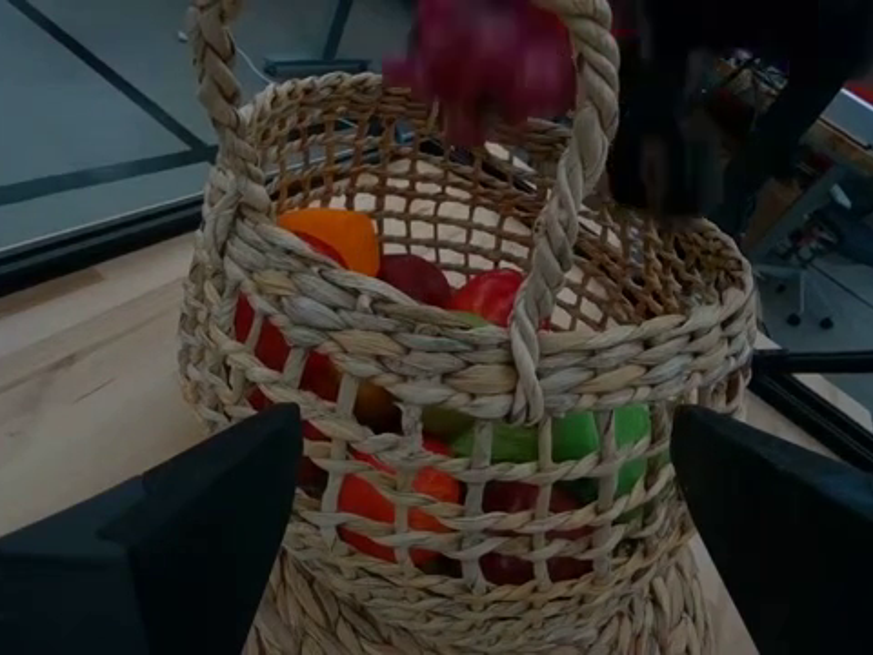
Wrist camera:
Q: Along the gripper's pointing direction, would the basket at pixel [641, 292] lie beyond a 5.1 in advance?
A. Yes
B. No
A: A
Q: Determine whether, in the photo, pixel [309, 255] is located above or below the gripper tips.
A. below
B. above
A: B
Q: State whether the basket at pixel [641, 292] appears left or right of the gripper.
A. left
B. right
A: B
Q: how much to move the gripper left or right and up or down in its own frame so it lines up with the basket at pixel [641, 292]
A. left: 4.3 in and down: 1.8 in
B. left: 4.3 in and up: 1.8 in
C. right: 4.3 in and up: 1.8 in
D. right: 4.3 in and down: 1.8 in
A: D
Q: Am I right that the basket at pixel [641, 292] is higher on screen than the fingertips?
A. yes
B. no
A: A
